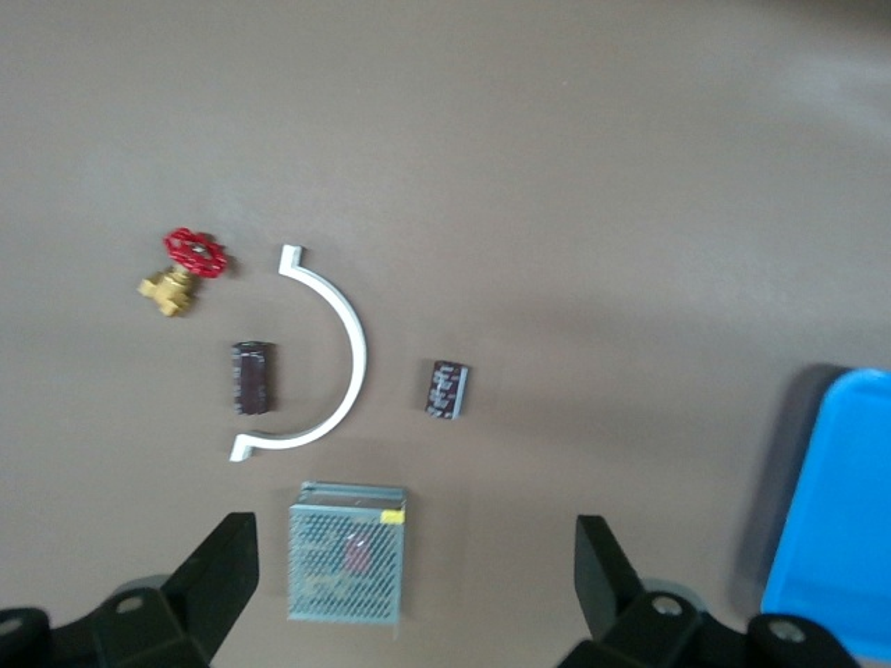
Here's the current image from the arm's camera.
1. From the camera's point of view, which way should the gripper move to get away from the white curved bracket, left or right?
Right.
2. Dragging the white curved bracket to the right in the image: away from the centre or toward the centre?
Toward the centre.
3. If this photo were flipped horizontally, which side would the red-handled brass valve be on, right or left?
Right.
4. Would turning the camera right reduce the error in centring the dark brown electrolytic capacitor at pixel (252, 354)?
No.
